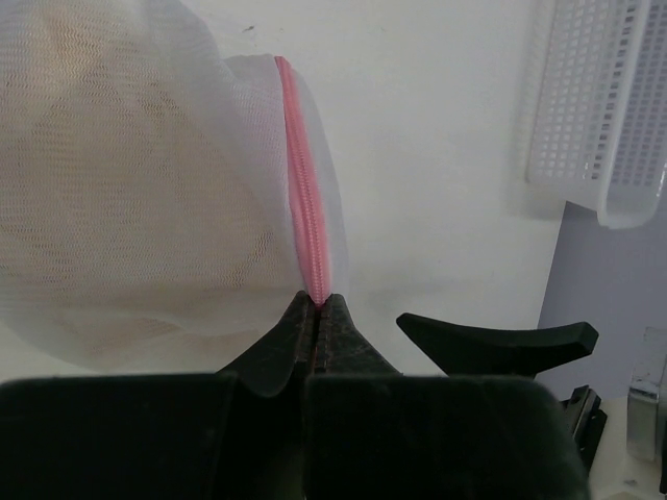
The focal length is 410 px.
* **depth reading for pixel [292, 469]:** 7 centimetres.
* **farther of the bag at [136, 177] and the basket at [599, 104]:** The basket.
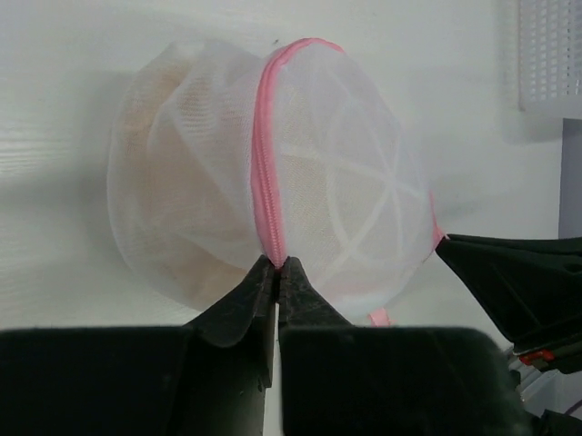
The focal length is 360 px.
* **depth reading for pixel [53, 326]:** 21 centimetres.
* **farther of pixel [59, 193] and pixel [440, 196]:** Pixel [440, 196].
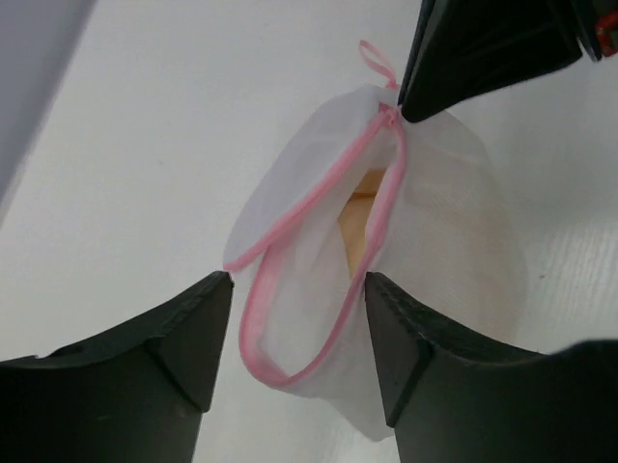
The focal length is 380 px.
* **depth reading for pixel [157, 175]:** 39 centimetres.
* **farther of pixel [34, 255] and pixel [460, 21]:** Pixel [34, 255].
